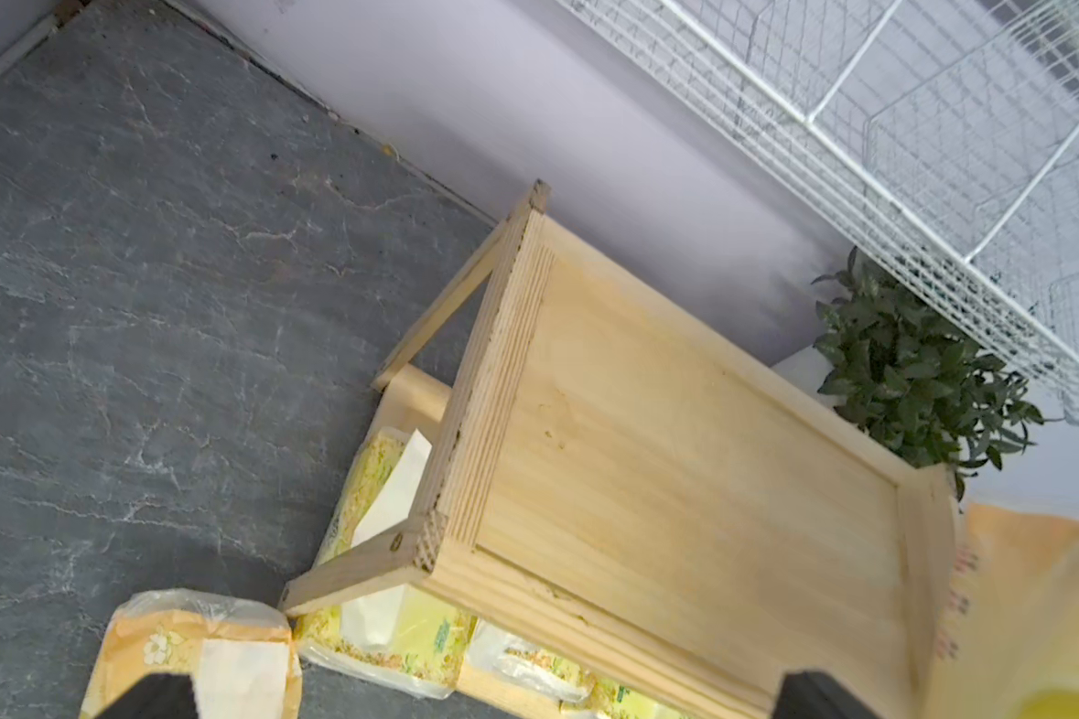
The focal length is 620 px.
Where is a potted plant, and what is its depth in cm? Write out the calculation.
Position in the image: (920, 376)
Edges: (817, 307), (1009, 456)
Size in pixels = √((1009 − 817)² + (456 − 307)²) = 243 px
Physical size ≈ 19.3 cm
Distance from the camera = focal length × physical size / size in pixels = 620 × 19.3 / 243 = 49.2 cm
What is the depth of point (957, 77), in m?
0.396
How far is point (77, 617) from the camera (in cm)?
34.1
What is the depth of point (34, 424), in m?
0.364
